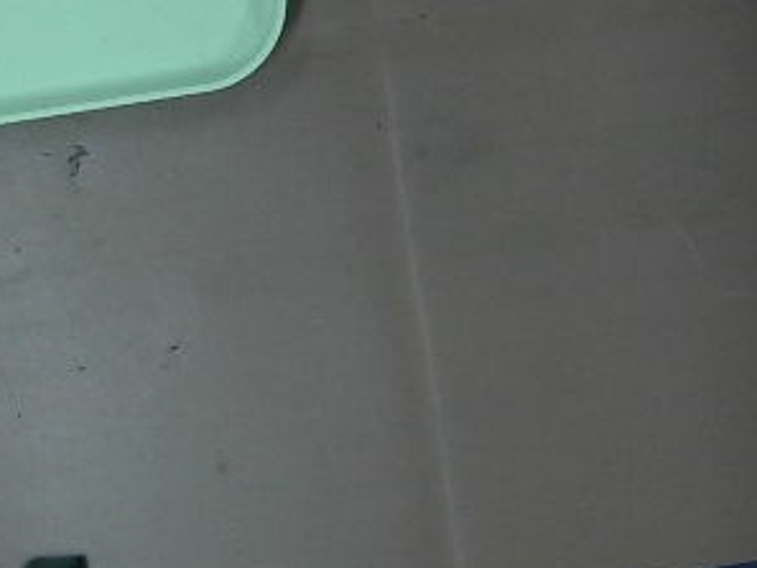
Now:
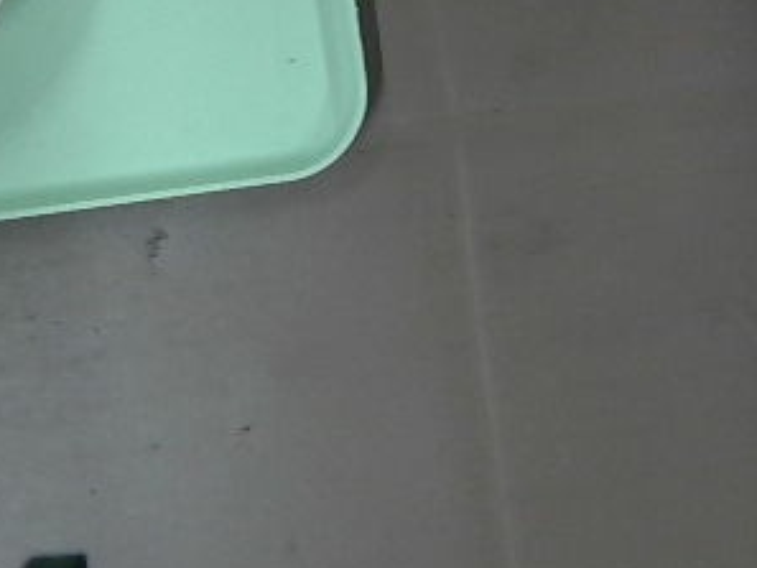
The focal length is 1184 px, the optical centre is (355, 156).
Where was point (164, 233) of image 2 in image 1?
[84, 149]
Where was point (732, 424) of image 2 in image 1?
[668, 332]
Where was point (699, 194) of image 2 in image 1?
[629, 99]
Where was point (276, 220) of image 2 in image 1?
[199, 134]
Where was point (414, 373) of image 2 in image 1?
[344, 287]
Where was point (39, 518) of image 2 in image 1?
out of view
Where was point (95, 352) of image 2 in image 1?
[18, 273]
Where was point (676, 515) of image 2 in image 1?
[613, 426]
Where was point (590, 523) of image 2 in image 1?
[526, 436]
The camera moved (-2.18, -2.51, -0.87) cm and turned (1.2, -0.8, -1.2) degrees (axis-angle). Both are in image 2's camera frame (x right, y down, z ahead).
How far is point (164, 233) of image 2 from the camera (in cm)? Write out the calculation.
In image 1: (84, 149)
Lens distortion: small
Corrected for the turn = (84, 149) rotated by (-1.2, 0.8, 1.2) degrees = (101, 168)
Disparity in y = 168 - 233 = -65 px
Pixels from centre = 168 - 156 = 12 px
Depth = (focal length * move down - pixels from centre * move ahead) / disparity = (1184 * (-2.51) - 12 * (-0.87)) / (-65) = (-2971.84 - (-10.44)) / (-65) = -2961.4 / (-65) = 45.6 cm
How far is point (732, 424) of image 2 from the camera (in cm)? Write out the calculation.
In image 1: (668, 332)
Lens distortion: small
Corrected for the turn = (668, 332) rotated by (-1.2, 0.8, 1.2) degrees = (683, 365)
Disparity in y = 365 - 424 = -59 px
Pixels from centre = 365 - 156 = 209 px
Depth = (focal length * move down - pixels from centre * move ahead) / disparity = (1184 * (-2.51) - 209 * (-0.87)) / (-59) = (-2971.84 - (-181.83)) / (-59) = -2790.01 / (-59) = 47.3 cm
